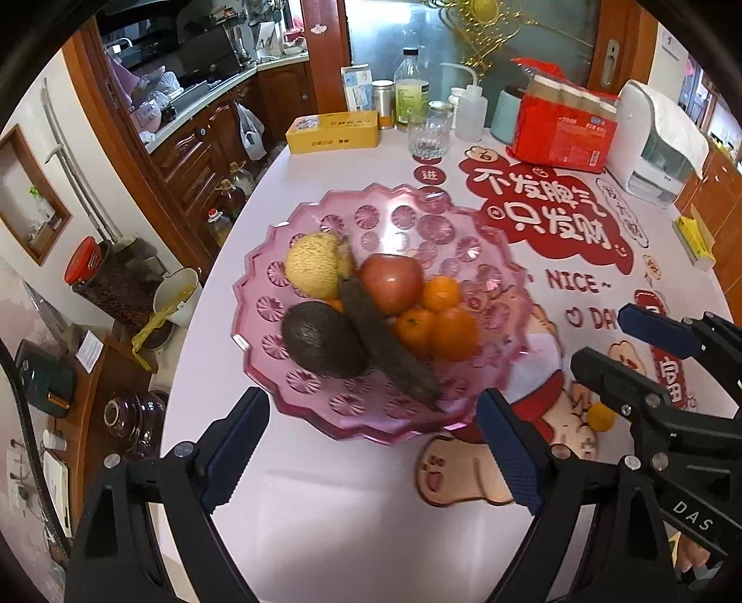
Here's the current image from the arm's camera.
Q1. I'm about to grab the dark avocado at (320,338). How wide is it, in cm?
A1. 5.5 centimeters

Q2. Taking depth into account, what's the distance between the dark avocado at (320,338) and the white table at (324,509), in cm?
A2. 15.9 centimeters

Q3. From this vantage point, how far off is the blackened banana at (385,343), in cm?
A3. 23.9 centimeters

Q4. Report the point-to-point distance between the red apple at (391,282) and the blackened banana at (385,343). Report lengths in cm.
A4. 5.8 centimeters

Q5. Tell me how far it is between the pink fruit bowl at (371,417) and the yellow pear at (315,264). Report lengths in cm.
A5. 13.6 centimeters

